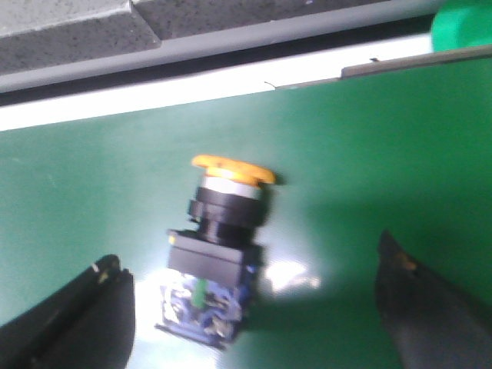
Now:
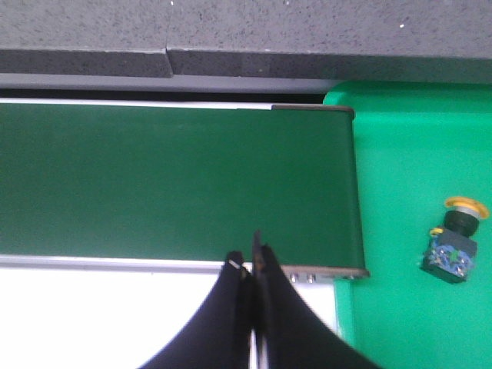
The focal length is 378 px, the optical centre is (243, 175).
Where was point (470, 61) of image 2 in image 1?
out of view
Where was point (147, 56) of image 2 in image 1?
[104, 22]
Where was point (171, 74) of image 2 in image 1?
[157, 41]
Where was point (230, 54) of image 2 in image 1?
out of view
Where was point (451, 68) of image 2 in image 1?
out of view
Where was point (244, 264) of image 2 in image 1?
on the gripper
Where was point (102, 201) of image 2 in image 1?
hidden
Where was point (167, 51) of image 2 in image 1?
[134, 5]
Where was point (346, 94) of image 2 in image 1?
[471, 11]
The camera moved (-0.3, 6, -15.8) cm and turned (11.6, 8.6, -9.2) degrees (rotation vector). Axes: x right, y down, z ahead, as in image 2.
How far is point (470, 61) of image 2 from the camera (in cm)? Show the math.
Match in image 1: out of view, so can't triangulate
Depth ≈ 35.9 cm
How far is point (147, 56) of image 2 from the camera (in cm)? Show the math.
Match in image 1: (104, 22)
Lens distortion: small
With the camera's turn undone = (104, 22) rotated by (-11.6, -8.6, 9.2) degrees = (68, 74)
Shift in x = 68 − 147 = -79 px
Pixels from centre = 68 − 243 = -175 px
Depth = (focal length × move right − pixels from centre × move ahead) / shift = (378 × (-0.3) − (-175) × (-15.8)) / (-79) = (-113.4 − 2765) / (-79) = -2878.4 / (-79) = 36.4 cm
